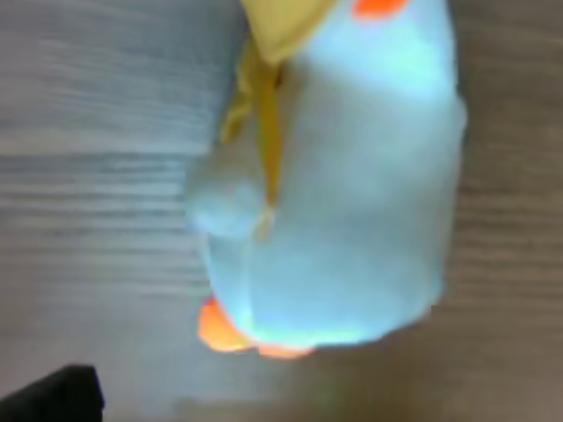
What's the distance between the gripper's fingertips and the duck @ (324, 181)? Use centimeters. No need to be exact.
5 cm.

